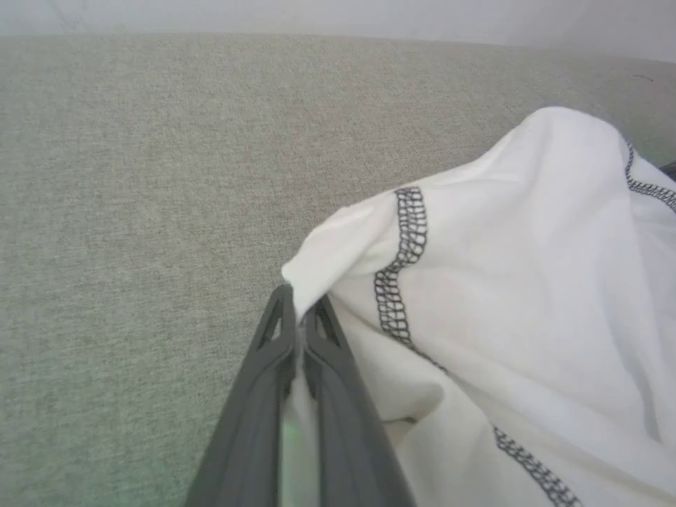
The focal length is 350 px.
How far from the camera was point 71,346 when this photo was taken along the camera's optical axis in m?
0.116

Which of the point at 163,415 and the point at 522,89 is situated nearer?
the point at 163,415

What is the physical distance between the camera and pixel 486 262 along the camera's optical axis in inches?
6.66

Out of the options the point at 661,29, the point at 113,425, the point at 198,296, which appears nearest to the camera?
the point at 113,425

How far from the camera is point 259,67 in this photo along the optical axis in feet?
0.746

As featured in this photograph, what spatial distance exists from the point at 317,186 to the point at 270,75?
0.103 meters

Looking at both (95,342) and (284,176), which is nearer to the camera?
(95,342)

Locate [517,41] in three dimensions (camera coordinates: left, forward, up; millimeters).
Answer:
(-229, 448, 271)

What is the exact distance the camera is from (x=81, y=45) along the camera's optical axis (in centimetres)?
21.6

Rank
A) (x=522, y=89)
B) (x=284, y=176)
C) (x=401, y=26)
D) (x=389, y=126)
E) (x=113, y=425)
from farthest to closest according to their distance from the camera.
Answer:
(x=401, y=26) > (x=522, y=89) > (x=389, y=126) > (x=284, y=176) > (x=113, y=425)

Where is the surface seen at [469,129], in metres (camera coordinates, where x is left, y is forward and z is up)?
(-0.085, 0.231, 0.081)

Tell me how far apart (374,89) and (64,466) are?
25.1 centimetres

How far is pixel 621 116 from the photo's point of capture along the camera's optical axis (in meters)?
0.292

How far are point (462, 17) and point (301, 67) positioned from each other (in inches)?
10.97

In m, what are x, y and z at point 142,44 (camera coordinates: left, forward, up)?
(0.136, 0.226, 0.146)

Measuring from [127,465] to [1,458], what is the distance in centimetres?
3.9

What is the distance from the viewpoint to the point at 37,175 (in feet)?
0.485

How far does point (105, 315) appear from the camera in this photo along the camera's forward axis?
12.4cm

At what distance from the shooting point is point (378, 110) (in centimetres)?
22.3

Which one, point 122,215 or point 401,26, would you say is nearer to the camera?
point 122,215

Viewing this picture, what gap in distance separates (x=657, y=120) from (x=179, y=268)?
1.308 feet

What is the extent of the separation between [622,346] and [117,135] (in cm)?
27.1

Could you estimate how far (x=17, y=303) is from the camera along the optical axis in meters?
0.119
